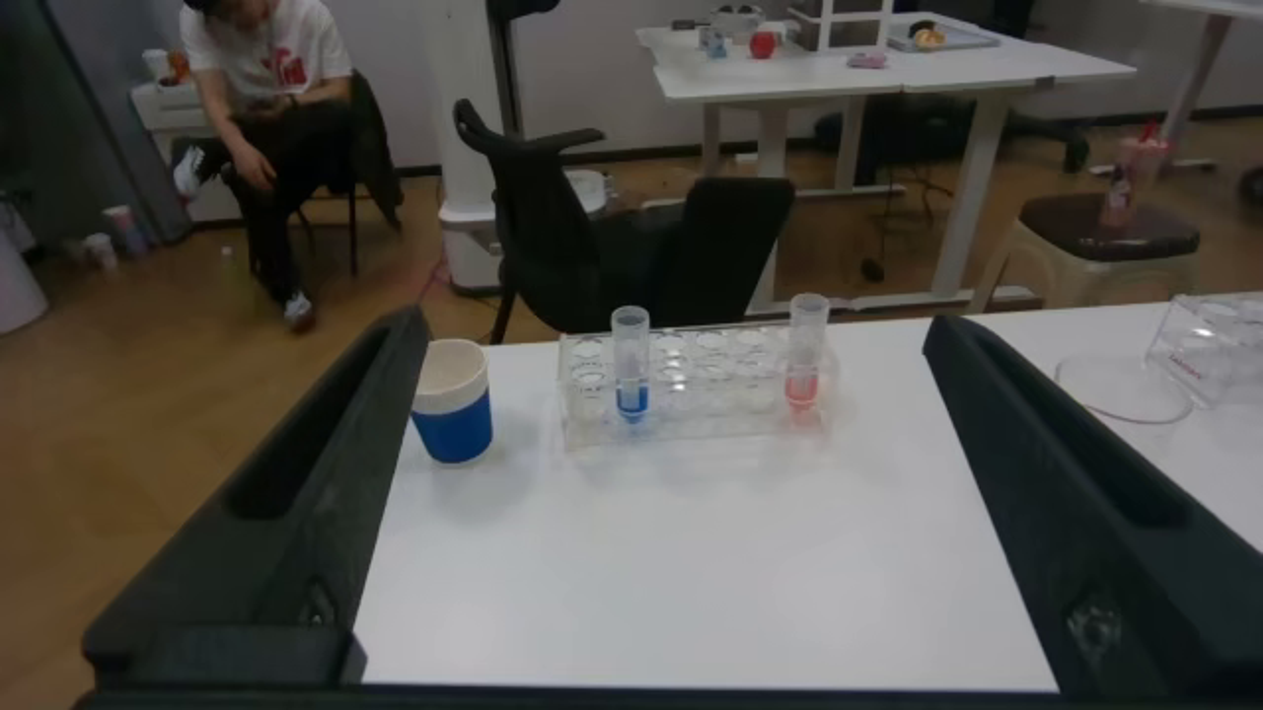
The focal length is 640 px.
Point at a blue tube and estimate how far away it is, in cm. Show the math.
Position in the image: (630, 365)
Endpoints: (629, 306), (633, 418)
Apparent size = sqrt((633 - 629)^2 + (418 - 306)^2) = 112 px
Actual size ≈ 9.8 cm
Depth = focal length * actual size / apparent size = 640 * 9.8 / 112 = 56.0 cm
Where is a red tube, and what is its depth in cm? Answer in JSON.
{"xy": [808, 355], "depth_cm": 52.2}
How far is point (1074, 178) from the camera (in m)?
2.844
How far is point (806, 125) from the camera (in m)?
3.365
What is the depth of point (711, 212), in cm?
107.9
